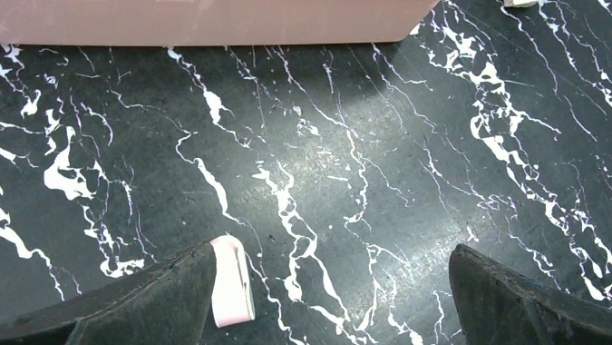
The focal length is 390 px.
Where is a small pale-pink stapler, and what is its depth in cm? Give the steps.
Location: (230, 281)
Opposite edges: (222, 236), (235, 323)
Span in pixels = sqrt((235 - 222)^2 + (323 - 236)^2) = 88 px
Actual span: about 6.3 cm
Distance from the camera = focal length * actual span / span in pixels = 390 * 6.3 / 88 = 27.9 cm
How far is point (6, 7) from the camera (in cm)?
23.9
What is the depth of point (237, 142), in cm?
32.1
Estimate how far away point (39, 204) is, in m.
0.292
